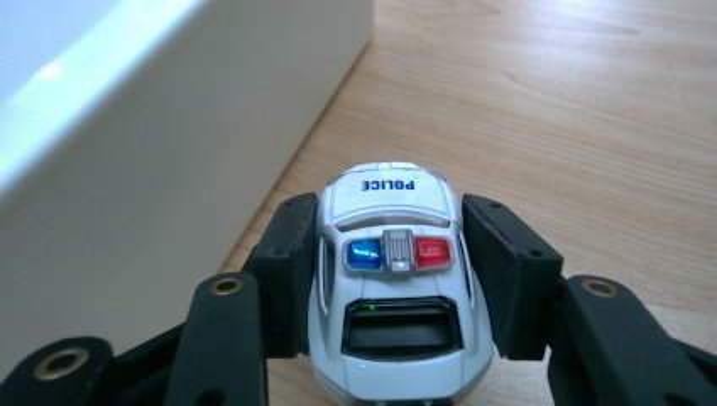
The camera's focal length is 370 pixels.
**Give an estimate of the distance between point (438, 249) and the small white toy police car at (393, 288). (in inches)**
0.5 in

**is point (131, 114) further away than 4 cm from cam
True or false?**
true

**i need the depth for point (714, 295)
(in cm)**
12.8 cm

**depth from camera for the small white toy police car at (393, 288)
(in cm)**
7.5 cm

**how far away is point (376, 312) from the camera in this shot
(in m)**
0.074 m

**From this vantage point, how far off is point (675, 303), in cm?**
12.8 cm

